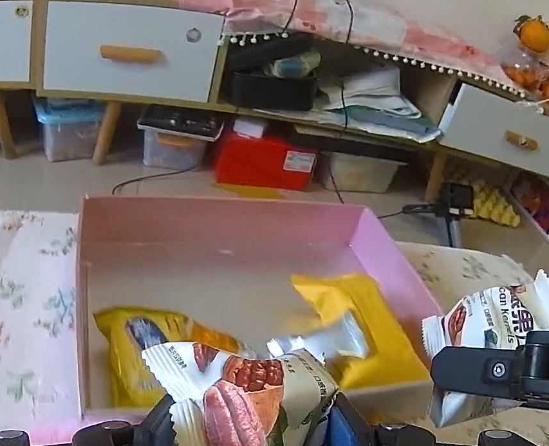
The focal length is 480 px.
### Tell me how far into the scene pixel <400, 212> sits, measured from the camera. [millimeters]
I'd say 1211 millimeters.

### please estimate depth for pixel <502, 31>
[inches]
Around 49.1 inches.

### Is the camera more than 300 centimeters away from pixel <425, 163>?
no

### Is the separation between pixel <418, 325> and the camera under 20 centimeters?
no

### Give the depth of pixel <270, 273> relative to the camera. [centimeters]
Maybe 38.9 centimeters.

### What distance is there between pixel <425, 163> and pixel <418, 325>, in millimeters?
Just about 1091 millimeters.

